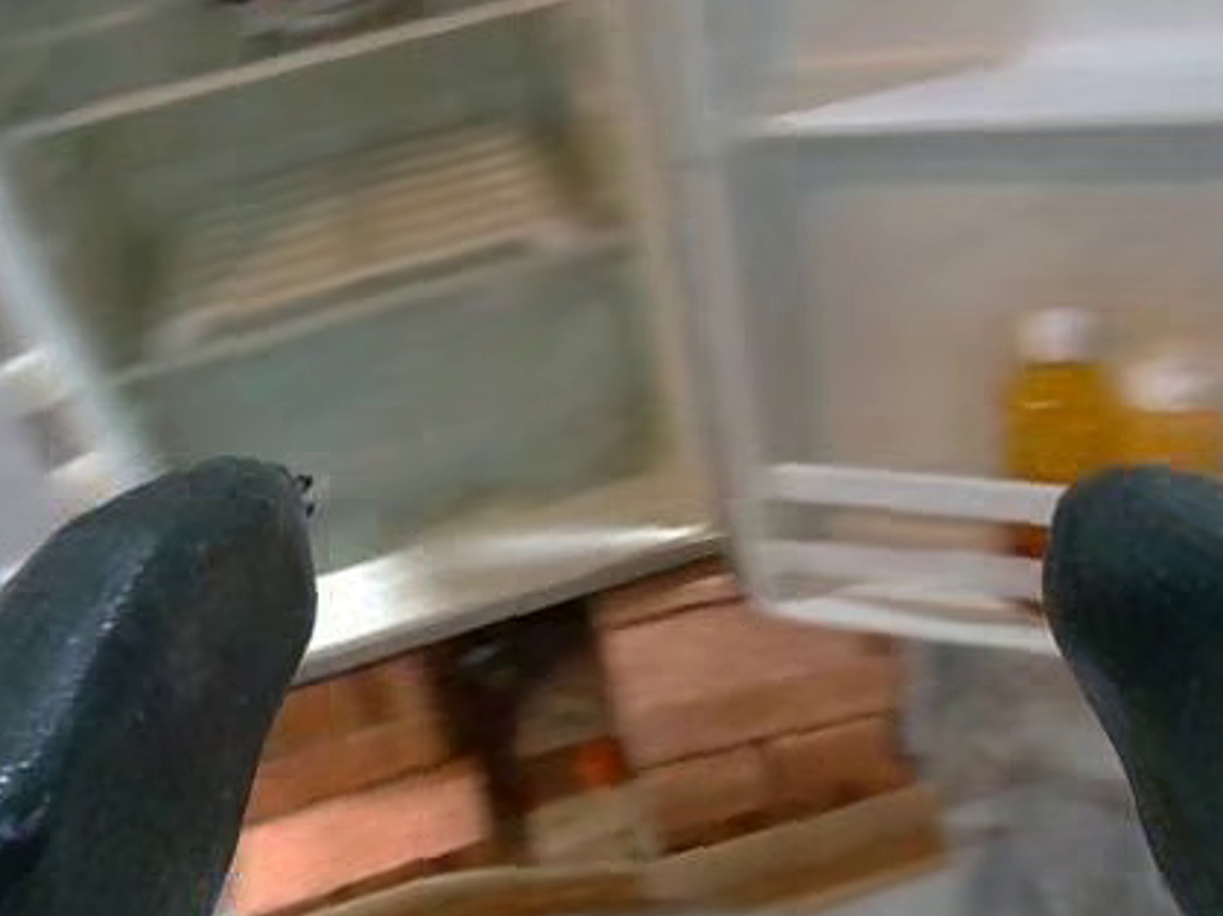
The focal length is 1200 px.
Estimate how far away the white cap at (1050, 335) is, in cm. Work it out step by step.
True size ≈ 4.0 cm
Endpoints: (1017, 335), (1096, 335)
Size in the image = 1096 - 1017 = 79 px
Distance = focal length · true size / size in the image = 1200 · 4.0 / 79 = 60.8 cm
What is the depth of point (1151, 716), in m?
0.087
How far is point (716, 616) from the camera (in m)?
0.918
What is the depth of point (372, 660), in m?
0.915
